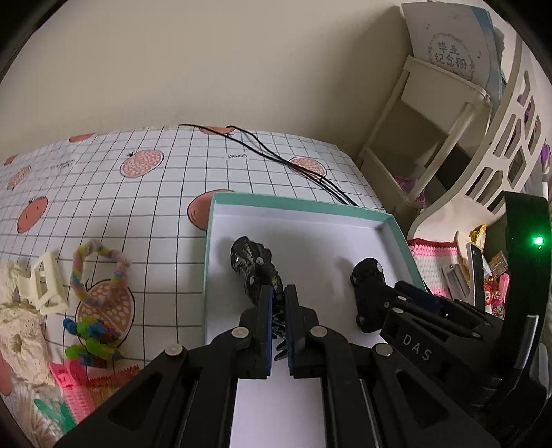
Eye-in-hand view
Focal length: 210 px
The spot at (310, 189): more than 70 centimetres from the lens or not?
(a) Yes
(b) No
b
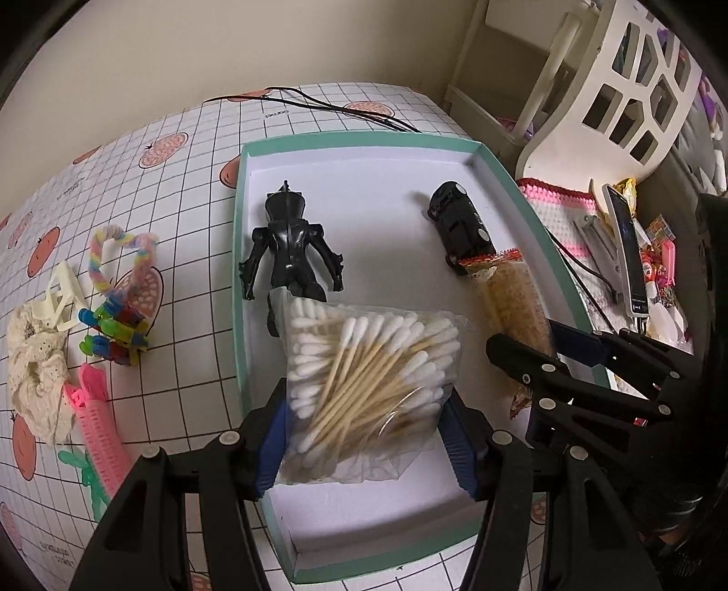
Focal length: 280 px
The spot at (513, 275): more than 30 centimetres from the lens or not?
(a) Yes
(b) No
b
